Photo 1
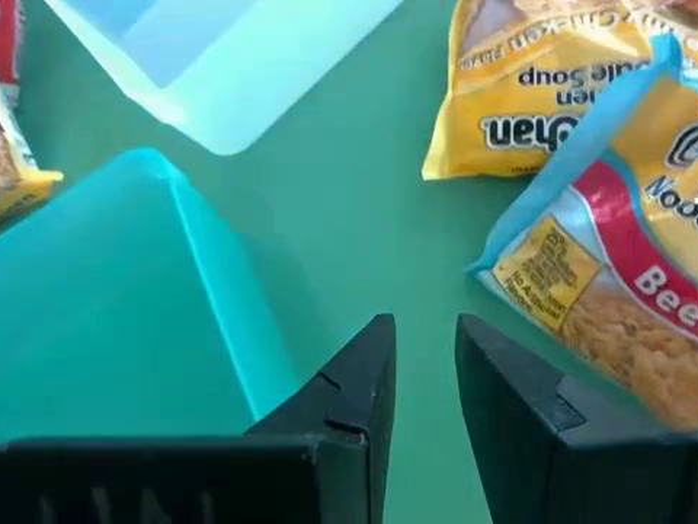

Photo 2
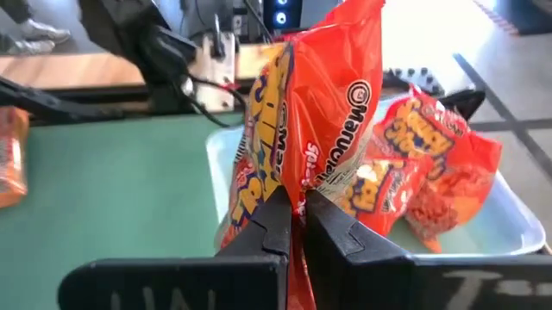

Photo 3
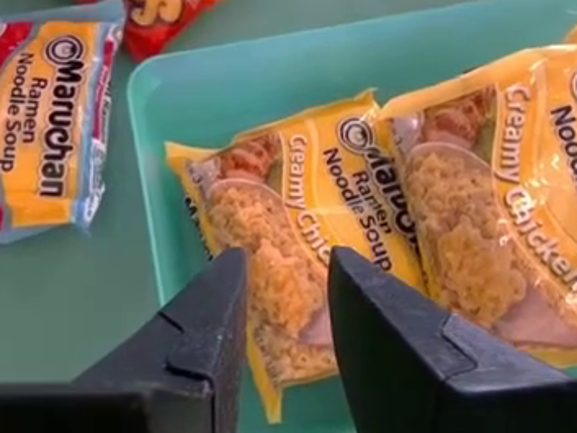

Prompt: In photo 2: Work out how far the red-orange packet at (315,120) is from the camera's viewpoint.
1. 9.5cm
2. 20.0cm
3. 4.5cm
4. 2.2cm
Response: 1. 9.5cm

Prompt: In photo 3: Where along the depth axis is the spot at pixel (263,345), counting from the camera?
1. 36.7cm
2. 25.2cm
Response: 2. 25.2cm

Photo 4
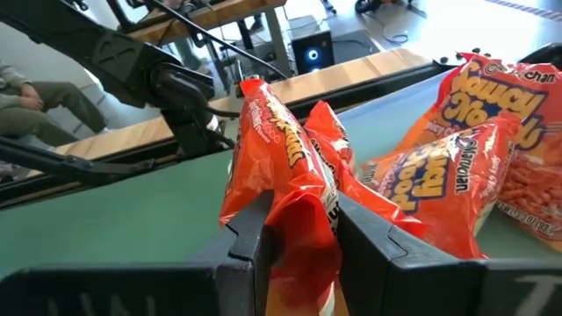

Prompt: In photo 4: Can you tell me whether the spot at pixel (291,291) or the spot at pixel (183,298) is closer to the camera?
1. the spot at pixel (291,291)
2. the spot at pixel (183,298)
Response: 2. the spot at pixel (183,298)

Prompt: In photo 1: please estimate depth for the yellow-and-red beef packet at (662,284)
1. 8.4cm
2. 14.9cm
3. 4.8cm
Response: 2. 14.9cm

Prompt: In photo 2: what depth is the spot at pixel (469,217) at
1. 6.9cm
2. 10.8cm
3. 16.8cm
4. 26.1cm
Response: 4. 26.1cm

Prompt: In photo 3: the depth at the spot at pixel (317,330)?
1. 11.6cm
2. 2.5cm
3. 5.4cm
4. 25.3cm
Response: 4. 25.3cm

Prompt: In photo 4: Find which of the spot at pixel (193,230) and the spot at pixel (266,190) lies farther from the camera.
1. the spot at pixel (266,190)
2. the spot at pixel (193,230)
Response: 2. the spot at pixel (193,230)

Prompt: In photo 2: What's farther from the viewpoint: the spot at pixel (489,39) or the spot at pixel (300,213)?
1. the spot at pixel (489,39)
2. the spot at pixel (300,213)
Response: 1. the spot at pixel (489,39)

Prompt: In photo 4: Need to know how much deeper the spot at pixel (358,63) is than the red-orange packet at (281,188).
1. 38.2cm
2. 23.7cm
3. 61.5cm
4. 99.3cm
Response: 1. 38.2cm

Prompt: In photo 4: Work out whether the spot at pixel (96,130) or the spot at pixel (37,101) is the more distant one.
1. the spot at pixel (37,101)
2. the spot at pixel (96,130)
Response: 2. the spot at pixel (96,130)

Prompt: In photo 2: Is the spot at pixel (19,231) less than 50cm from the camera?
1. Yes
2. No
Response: 1. Yes

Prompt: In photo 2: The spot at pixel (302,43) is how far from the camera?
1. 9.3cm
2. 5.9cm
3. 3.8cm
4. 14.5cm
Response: 1. 9.3cm

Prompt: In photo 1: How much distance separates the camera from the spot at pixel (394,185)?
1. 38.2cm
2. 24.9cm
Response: 2. 24.9cm

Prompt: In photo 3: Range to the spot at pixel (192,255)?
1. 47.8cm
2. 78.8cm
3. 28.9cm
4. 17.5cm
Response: 3. 28.9cm

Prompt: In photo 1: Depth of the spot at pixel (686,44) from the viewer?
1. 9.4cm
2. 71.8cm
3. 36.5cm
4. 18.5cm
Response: 4. 18.5cm

